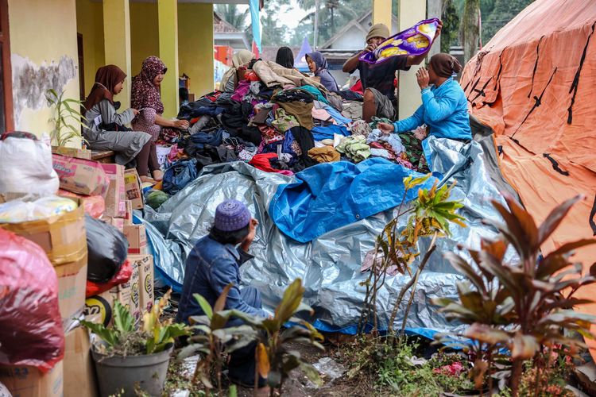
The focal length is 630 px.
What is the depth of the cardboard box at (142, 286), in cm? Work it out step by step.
Edge pixels: (141, 254), (142, 312)
Actual size ≈ 38.7 cm
Size in the image = √((142 − 141)² + (312 − 254)²) = 58 px
Depth = focal length × actual size ÷ size in the image = 630 × 38.7 ÷ 58 = 420.4 cm
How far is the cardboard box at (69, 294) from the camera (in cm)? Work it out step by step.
Edge pixels: (58, 265), (66, 328)
Actual size ≈ 29.1 cm
Size in the image = √((66 − 58)² + (328 − 265)²) = 64 px
Depth = focal length × actual size ÷ size in the image = 630 × 29.1 ÷ 64 = 286.5 cm
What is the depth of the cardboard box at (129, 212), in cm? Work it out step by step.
Edge pixels: (128, 200), (128, 224)
Actual size ≈ 19.0 cm
Size in the image = 224 − 200 = 24 px
Depth = focal length × actual size ÷ size in the image = 630 × 19.0 ÷ 24 = 498.8 cm
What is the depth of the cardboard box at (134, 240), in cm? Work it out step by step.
Edge pixels: (134, 224), (134, 254)
Actual size ≈ 21.9 cm
Size in the image = 254 − 224 = 30 px
Depth = focal length × actual size ÷ size in the image = 630 × 21.9 ÷ 30 = 459.9 cm
